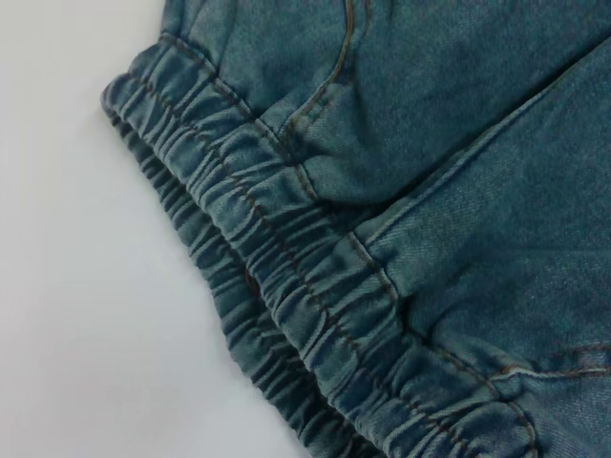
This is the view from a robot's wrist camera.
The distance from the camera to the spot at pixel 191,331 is 10.2 in.
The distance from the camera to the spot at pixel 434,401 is 9.1 in.
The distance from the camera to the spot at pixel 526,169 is 9.7 in.
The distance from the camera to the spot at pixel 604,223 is 9.7 in.
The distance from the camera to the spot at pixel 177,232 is 10.5 in.
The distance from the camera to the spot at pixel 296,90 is 10.4 in.
